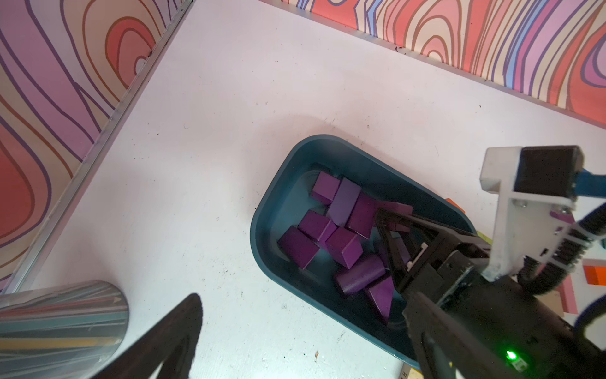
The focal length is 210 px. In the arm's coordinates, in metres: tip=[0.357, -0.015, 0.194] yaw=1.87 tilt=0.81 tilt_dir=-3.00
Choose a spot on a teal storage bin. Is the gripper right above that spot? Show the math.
Teal storage bin: at (323, 153)
Spot straight below the gripper: (285, 282)
Error right in the picture ≈ 0.047 m
Error up in the picture ≈ 0.140 m
Picture right, in the arm's axes = (cos(yaw), sin(yaw)) = (cos(1.87), sin(1.87)) = (-0.295, 0.956)
Picture up, in the arm's axes = (-sin(yaw), cos(yaw)) = (-0.956, -0.295)
Move = error right × picture right + error up × picture up = 0.047 × (-0.295, 0.956) + 0.140 × (-0.956, -0.295) = (-0.148, 0.004) m
Target = tip + move = (0.357, -0.015) + (-0.148, 0.004) = (0.209, -0.011) m
Distance to move = √((-0.148)² + 0.004²) = 0.148 m
Lined up (within 0.02 m)? 0.148 ≥ 0.02, so no
